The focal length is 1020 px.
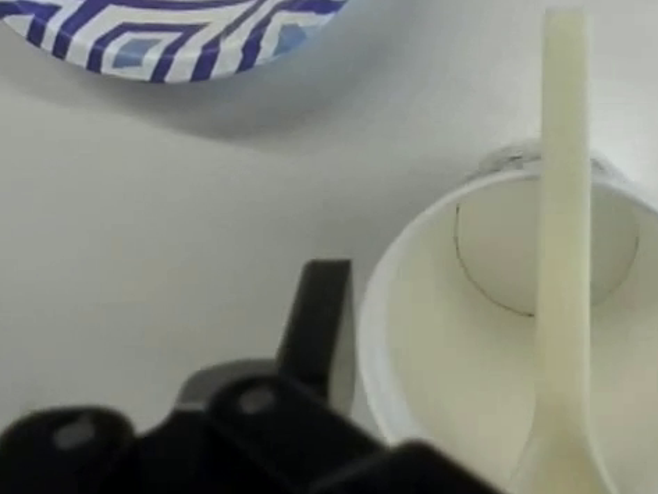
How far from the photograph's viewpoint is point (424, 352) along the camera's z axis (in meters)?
0.27

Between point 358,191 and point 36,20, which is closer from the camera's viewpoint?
point 36,20

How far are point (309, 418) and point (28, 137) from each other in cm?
27.1

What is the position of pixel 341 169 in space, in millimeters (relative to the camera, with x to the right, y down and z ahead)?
(5, -26, 343)

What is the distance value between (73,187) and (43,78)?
38 millimetres

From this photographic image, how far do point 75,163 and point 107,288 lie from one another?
0.150 feet

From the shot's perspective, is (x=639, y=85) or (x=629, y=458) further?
(x=639, y=85)

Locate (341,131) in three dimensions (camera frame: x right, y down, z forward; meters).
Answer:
(0.005, -0.039, 0.339)

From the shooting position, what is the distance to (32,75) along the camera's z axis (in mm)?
354

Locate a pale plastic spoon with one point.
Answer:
(564, 256)

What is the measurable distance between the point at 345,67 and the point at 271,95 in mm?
27

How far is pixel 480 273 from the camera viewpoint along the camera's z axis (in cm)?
33.8

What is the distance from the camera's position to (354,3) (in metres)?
0.33

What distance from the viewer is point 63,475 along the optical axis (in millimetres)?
106

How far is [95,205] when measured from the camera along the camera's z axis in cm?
36.3

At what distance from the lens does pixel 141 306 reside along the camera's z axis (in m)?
0.37

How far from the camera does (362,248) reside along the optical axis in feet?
1.15

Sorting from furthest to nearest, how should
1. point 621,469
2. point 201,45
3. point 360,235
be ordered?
point 360,235 → point 201,45 → point 621,469
